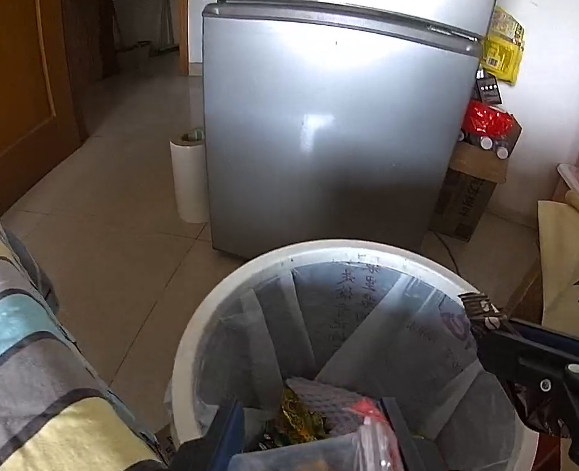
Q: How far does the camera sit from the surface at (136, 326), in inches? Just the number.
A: 30.6
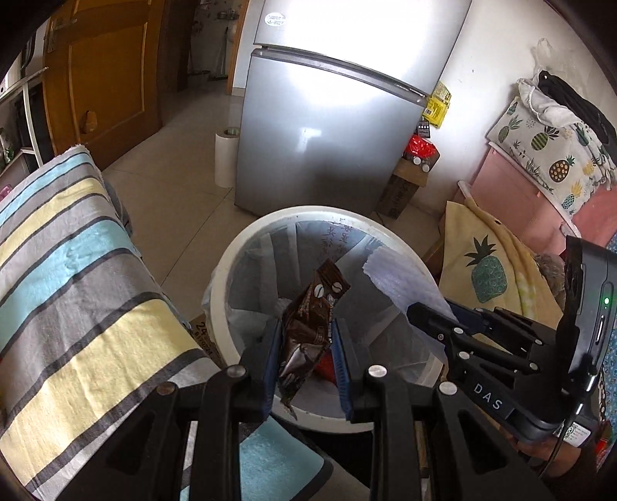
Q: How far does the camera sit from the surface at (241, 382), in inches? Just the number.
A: 2.8
